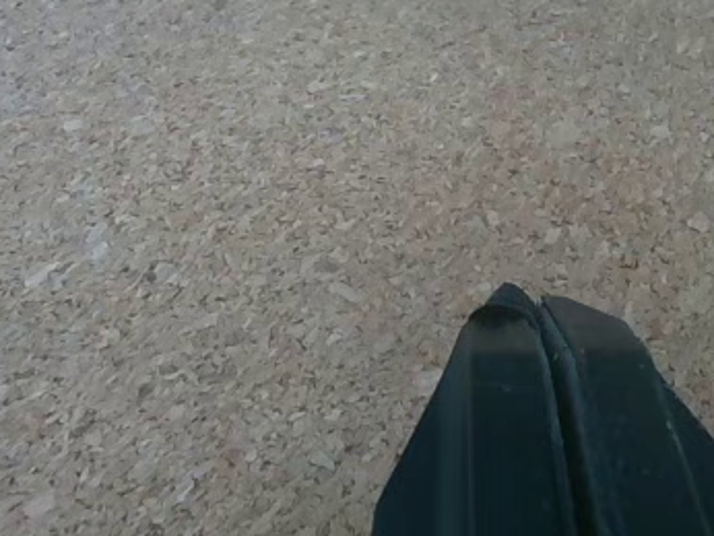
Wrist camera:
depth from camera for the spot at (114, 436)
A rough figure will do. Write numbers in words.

four inches

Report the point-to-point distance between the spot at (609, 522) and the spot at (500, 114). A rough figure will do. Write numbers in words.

four inches

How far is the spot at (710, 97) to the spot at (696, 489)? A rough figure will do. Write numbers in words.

four inches

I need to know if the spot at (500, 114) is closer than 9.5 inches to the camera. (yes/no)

yes

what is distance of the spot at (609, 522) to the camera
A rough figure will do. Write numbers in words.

two inches

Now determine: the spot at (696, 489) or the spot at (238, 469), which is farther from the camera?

the spot at (238, 469)

